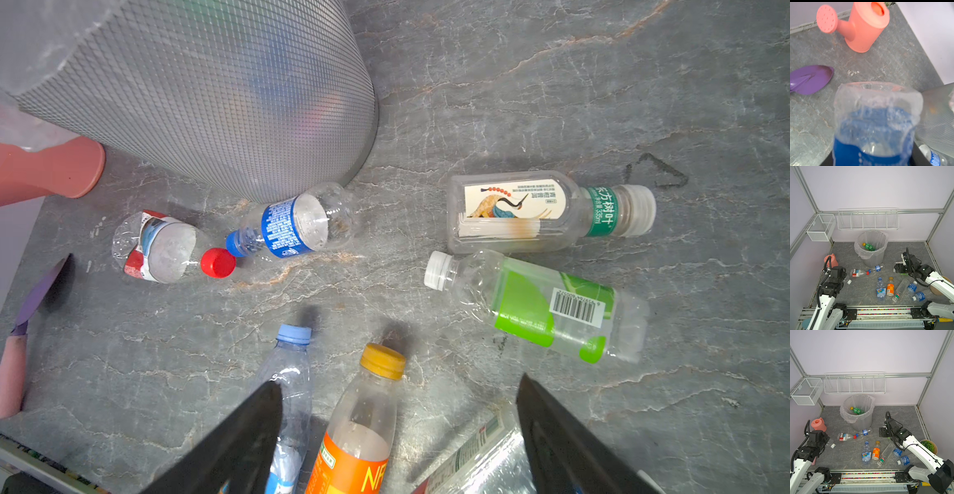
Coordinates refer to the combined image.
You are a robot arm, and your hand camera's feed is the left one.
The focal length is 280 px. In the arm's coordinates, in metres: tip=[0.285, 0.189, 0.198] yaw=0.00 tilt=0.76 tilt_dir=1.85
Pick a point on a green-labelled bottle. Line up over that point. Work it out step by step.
Green-labelled bottle: pixel (547, 306)
Spot straight below the gripper: (445, 343)
Error right in the image ≈ 0.081 m
Error up in the image ≈ 0.030 m
Image right, in the arm's axes = (cos(yaw), sin(yaw)) = (cos(0.00), sin(0.00)) = (1.000, 0.000)
Image up, in the arm's axes = (-sin(yaw), cos(yaw)) = (0.000, 1.000)
Move = error right × image right + error up × image up = 0.081 × (1.000, 0.000) + 0.030 × (0.000, 1.000) = (0.081, 0.030) m
Goal = tip + move = (0.285, 0.189) + (0.081, 0.030) = (0.366, 0.219) m
Distance to move = √(0.081² + 0.030²) = 0.086 m
Lined up before moving (within 0.02 m)? 0.086 ≥ 0.02, so no
